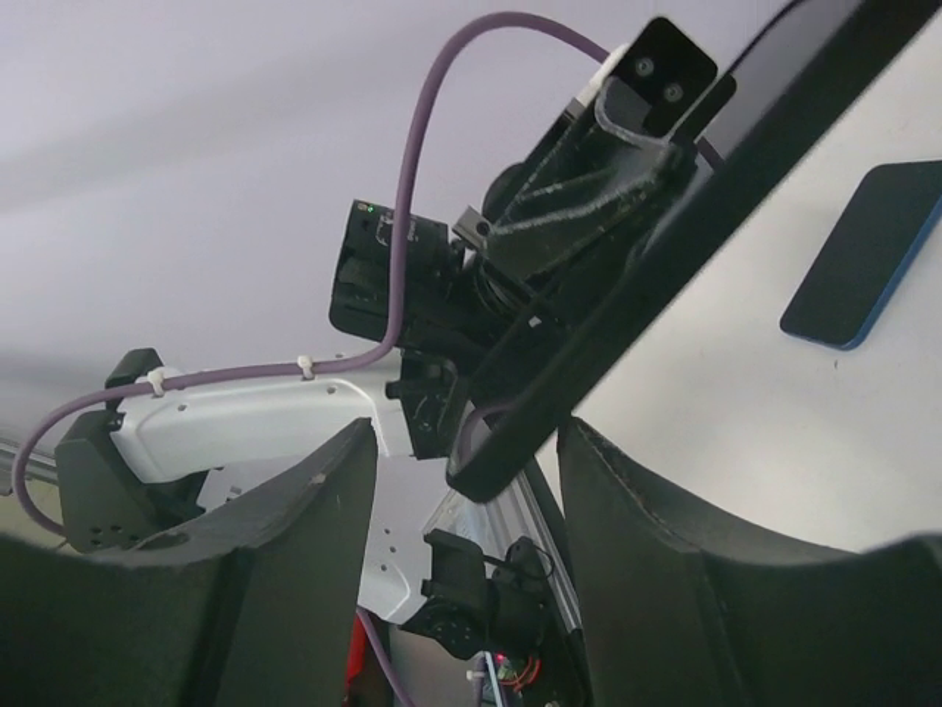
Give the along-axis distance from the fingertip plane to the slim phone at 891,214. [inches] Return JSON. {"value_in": 10.3}
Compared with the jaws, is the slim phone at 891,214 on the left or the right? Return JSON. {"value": "right"}
